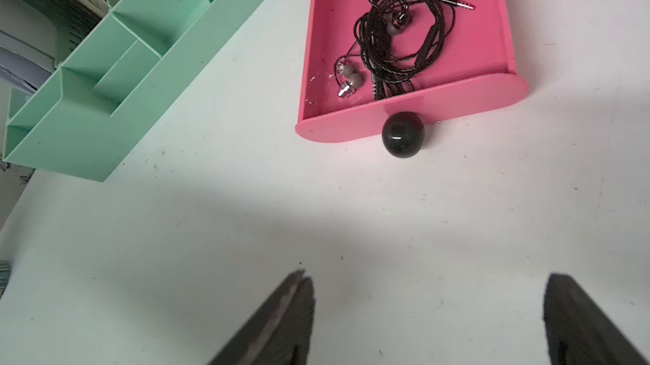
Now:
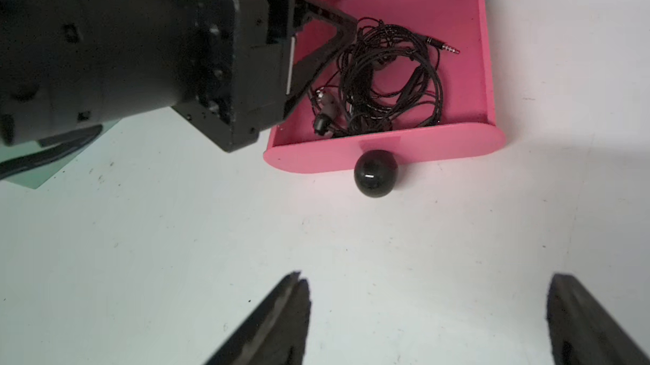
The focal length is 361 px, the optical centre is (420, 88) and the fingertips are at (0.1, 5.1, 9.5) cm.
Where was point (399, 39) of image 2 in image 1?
[412, 0]
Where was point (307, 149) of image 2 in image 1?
[335, 118]
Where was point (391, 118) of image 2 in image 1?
[412, 79]
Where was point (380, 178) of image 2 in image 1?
[408, 139]
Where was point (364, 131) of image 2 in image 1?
[387, 95]
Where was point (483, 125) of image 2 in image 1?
[505, 76]
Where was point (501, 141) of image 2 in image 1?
[525, 90]
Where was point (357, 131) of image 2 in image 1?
[381, 96]
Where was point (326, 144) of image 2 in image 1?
[352, 111]
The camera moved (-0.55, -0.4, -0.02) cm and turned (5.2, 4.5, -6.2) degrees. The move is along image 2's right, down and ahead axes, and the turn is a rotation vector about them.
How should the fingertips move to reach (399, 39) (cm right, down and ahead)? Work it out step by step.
In image 1: (412, 0)
Lens distortion: small
Corrected for the turn = (412, 0) rotated by (-5.2, -4.5, 6.2) degrees = (392, 32)
Shift in x = 392 − 399 = -7 px, too small to triangulate
Depth ≈ 31.8 cm
Right of the camera ≈ -1.9 cm
Down from the camera ≈ -4.1 cm
Offset = (right, down, depth) − fingertips = (-1.9, -4.1, 31.8) − (0.1, 5.1, 9.5) = (-2.0, -9.2, 22.3) cm
Would closing now pinch that exact spot? no
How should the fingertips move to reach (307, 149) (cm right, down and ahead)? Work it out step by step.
In image 1: (335, 118)
Lens distortion: small
Corrected for the turn = (335, 118) rotated by (-5.2, -4.5, 6.2) degrees = (299, 141)
Shift in x = 299 − 307 = -8 px, too small to triangulate
Depth ≈ 25.6 cm
Right of the camera ≈ -8.0 cm
Down from the camera ≈ 4.0 cm
Offset = (right, down, depth) − fingertips = (-8.0, 4.0, 25.6) − (0.1, 5.1, 9.5) = (-8.1, -1.1, 16.1) cm
Would closing now pinch that exact spot? no
